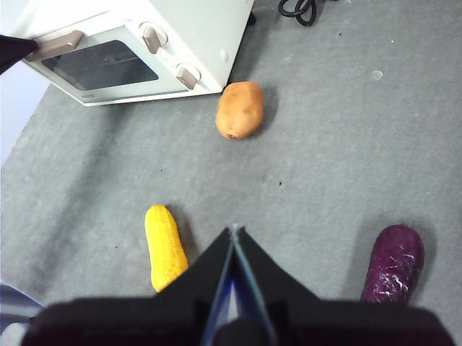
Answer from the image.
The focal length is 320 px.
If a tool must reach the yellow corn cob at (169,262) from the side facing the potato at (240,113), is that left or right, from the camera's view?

Right

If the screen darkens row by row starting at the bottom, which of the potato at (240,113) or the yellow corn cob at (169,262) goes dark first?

The yellow corn cob

